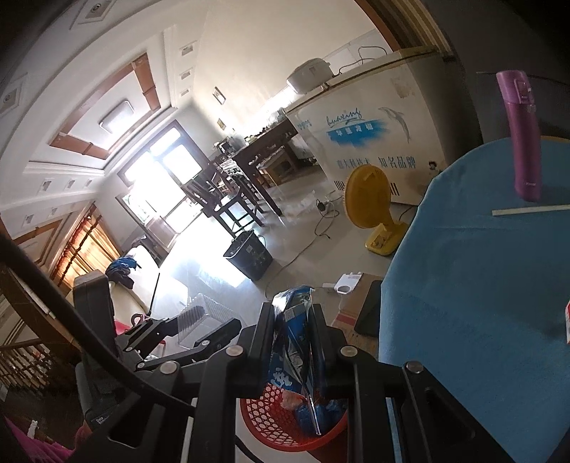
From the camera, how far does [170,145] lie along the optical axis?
458.8 cm

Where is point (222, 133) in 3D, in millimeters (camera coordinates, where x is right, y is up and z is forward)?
(-1623, 2940, 4738)

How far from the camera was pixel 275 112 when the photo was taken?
2.482 metres

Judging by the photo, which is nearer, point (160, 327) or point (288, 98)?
point (160, 327)

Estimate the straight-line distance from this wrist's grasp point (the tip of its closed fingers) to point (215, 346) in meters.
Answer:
0.080

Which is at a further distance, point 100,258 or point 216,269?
point 100,258

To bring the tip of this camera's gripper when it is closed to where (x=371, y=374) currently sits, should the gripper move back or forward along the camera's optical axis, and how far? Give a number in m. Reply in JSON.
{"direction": "back", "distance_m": 0.067}

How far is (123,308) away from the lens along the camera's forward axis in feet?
7.048

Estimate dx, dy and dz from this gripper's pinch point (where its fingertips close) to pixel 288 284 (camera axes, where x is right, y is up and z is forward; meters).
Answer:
(0.005, -0.184, 1.292)

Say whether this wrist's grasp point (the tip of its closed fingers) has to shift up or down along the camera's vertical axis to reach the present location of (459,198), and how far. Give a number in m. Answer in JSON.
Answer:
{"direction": "up", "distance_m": 0.131}

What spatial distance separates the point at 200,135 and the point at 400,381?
609.9cm

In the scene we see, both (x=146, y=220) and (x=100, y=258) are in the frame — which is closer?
(x=100, y=258)

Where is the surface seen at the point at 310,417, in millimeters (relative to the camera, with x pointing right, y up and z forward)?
(41, -299, 308)

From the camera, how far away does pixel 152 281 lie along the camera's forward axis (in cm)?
336.7

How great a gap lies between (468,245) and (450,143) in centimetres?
83.9

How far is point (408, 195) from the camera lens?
1.104m

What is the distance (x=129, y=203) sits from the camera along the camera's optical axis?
14.293ft

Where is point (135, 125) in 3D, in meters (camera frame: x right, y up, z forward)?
(-3.423, 2.813, 3.436)

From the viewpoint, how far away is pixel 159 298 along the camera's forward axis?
294.4 cm

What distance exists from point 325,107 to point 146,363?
4.404ft

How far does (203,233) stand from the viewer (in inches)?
150.80

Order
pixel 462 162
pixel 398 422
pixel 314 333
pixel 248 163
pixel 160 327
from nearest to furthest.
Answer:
pixel 398 422
pixel 314 333
pixel 160 327
pixel 462 162
pixel 248 163

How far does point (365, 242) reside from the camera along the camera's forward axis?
4.117 feet

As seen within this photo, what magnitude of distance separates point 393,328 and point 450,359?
90 millimetres

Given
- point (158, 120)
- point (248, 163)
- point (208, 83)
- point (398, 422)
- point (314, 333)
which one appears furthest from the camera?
point (158, 120)

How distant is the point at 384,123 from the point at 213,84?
12.190 feet

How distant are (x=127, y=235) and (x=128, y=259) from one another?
2.455m
